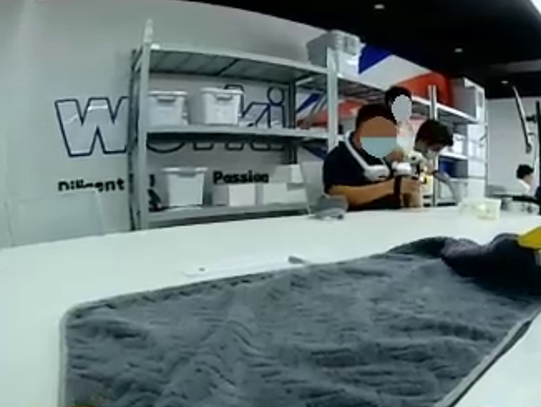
(1) Figure out whether the surface at [185, 343] or the grey towel at [274, 386] is nearer the camera. Answer in a sentence.
Solution: Looking at the grey towel at [274, 386] and the surface at [185, 343], what sits nearer the lens is the grey towel at [274, 386].
(2) Figure out whether the surface at [478, 78] or the surface at [223, 92] is nearer the camera. Answer in a sentence.
Solution: Looking at the surface at [223, 92] and the surface at [478, 78], what sits nearer the lens is the surface at [223, 92].
(3) Figure out whether the surface at [65, 97] or the surface at [314, 78] is nearer the camera. Answer in a sentence.
Solution: Looking at the surface at [314, 78] and the surface at [65, 97], what sits nearer the lens is the surface at [65, 97].
